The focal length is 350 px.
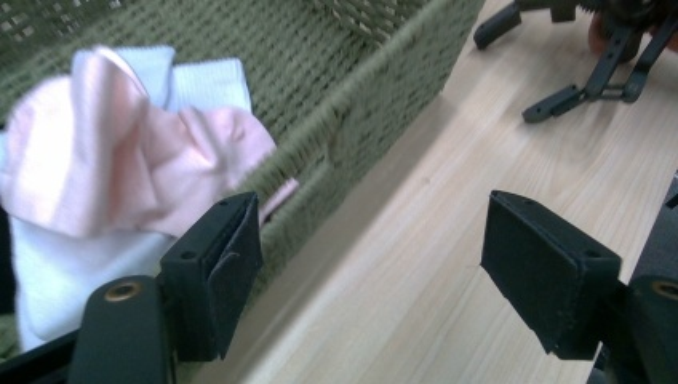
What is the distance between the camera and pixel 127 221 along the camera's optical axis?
17.8 centimetres

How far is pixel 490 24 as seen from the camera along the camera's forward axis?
295 millimetres

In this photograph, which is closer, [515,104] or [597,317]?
[597,317]

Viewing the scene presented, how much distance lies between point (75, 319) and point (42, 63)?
8.04 inches

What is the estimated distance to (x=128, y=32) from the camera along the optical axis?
0.890ft

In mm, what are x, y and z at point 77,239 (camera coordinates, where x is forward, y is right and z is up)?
(173, -131, -24)

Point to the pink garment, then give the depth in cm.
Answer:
[120,178], 17.8 cm

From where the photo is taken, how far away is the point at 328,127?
13.2 cm

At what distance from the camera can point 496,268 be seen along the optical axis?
0.094 m

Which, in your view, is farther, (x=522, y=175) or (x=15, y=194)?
(x=522, y=175)

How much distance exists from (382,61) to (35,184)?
17.8cm

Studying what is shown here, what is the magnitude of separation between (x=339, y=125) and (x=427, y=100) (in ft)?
0.475

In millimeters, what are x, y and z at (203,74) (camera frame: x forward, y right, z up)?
(252, -99, 86)

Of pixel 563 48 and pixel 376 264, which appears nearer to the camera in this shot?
pixel 376 264

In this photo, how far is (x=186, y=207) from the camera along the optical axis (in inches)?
7.41

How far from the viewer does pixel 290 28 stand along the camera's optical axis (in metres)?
0.292

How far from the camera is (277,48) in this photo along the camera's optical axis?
28.1cm

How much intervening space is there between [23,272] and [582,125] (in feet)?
1.270
